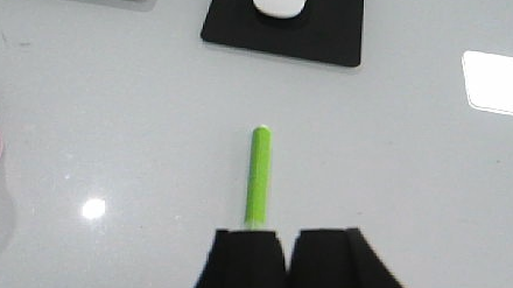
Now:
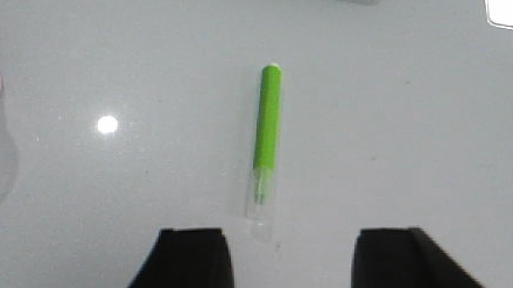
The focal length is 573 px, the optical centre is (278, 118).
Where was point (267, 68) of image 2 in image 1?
[257, 129]
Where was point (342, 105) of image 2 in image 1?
[328, 165]
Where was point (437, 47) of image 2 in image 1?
[417, 112]
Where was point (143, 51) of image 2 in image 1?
[140, 117]
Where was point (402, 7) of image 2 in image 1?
[383, 77]
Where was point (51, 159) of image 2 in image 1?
[48, 217]
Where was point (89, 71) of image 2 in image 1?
[87, 135]
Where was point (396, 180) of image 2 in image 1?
[383, 235]
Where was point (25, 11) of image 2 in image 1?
[28, 80]
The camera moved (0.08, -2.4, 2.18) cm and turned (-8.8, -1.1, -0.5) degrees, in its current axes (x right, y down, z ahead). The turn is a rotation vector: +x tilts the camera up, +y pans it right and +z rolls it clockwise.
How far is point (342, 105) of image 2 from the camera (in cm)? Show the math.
Match in image 1: (328, 165)
Lens distortion: small
Without the rotation = (328, 165) rotated by (8.8, 1.1, 0.5) degrees = (339, 77)
Shift in y = 77 − 105 = -28 px
Pixels from centre = 77 − 118 = -41 px
Depth = (focal length × move down − pixels from centre × move ahead) ÷ shift = (573 × (-2.4) − (-41) × 2.18) ÷ (-28) = (-1375.2 − (-89.38)) ÷ (-28) = -1285.82 ÷ (-28) = 45.9 cm
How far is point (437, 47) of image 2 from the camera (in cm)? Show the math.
Match in image 1: (417, 112)
Lens distortion: small
Without the rotation = (417, 112) rotated by (8.8, 1.1, 0.5) degrees = (431, 24)
Shift in y = 24 − 47 = -23 px
Pixels from centre = 24 − 118 = -94 px
Depth = (focal length × move down − pixels from centre × move ahead) ÷ shift = (573 × (-2.4) − (-94) × 2.18) ÷ (-23) = (-1375.2 − (-204.92)) ÷ (-23) = -1170.28 ÷ (-23) = 50.9 cm
